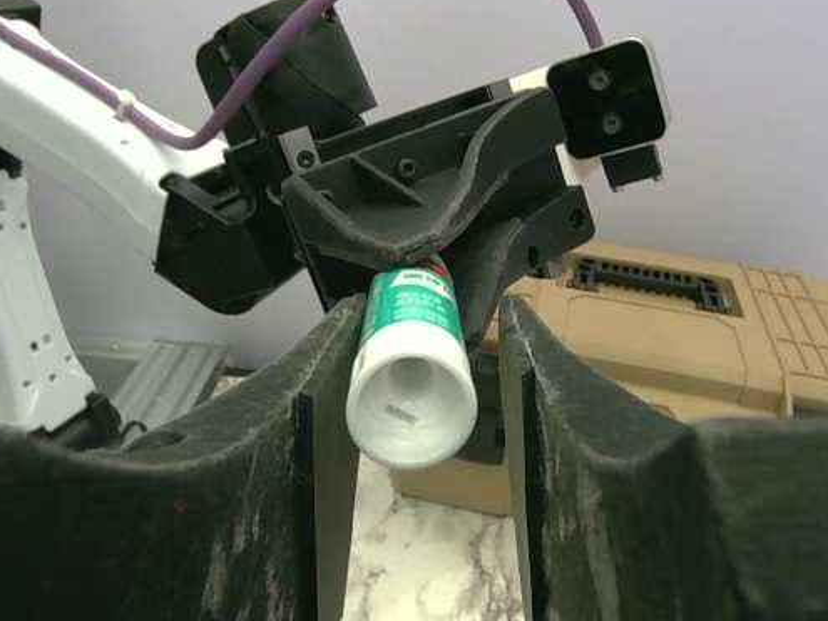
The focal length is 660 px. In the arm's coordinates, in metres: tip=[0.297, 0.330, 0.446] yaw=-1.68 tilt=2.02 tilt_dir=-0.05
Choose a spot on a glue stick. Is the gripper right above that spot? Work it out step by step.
Glue stick: pixel (412, 399)
Going straight down, the gripper lands at: (434, 310)
Offset right in the image: about -0.003 m
Offset up in the image: about -0.046 m
Image right, in the arm's axes = (cos(yaw), sin(yaw)) = (cos(-1.68), sin(-1.68)) = (-0.109, -0.994)
Image up, in the arm's axes = (-sin(yaw), cos(yaw)) = (0.994, -0.109)
Move = offset right * image right + offset up * image up = -0.003 * (-0.109, -0.994) + (-0.046) * (0.994, -0.109) = (-0.045, 0.008) m
New position = tip + move = (0.297, 0.330) + (-0.045, 0.008) = (0.252, 0.338) m
Distance to move = sqrt((-0.045)^2 + 0.008^2) = 0.046 m
Lined up (within 0.02 m)? 0.046 >= 0.02, so no
